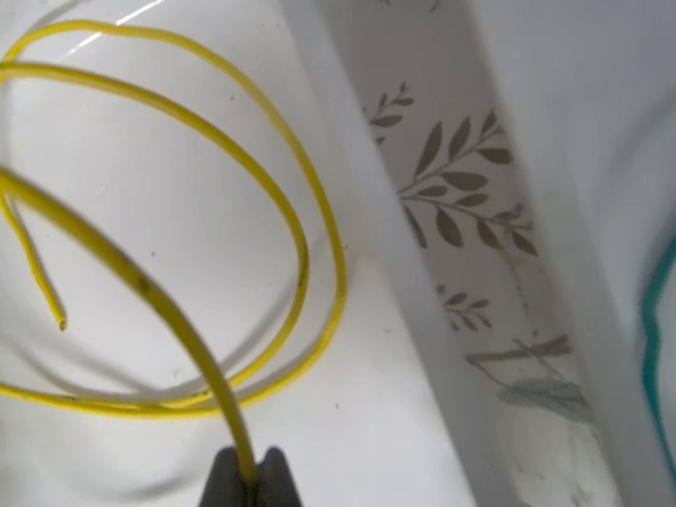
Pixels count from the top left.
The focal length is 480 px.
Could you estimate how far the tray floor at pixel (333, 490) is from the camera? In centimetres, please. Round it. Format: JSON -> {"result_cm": 14}
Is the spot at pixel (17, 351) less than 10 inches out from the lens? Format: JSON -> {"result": true}
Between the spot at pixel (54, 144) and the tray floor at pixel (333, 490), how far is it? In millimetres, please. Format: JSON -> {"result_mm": 135}
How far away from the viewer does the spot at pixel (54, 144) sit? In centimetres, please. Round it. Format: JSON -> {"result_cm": 15}
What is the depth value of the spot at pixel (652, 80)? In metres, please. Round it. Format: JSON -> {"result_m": 0.12}
